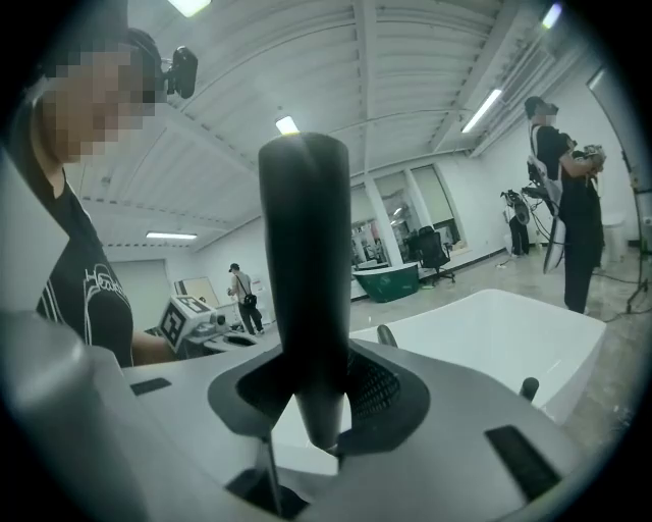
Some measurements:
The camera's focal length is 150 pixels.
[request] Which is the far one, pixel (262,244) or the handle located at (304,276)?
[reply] Pixel (262,244)
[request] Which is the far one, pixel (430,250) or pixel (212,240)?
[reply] Pixel (212,240)
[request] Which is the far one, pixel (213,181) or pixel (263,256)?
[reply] Pixel (263,256)
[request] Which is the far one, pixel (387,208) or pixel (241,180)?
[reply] Pixel (387,208)
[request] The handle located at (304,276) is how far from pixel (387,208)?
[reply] 11.7 feet
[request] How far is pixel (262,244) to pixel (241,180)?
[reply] 5.3 feet
